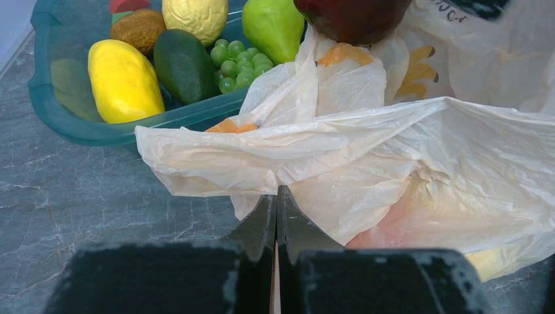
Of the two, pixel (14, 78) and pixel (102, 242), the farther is pixel (14, 78).
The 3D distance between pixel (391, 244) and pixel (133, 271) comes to 15.9 centimetres.
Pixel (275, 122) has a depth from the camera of 16.6 centimetres.
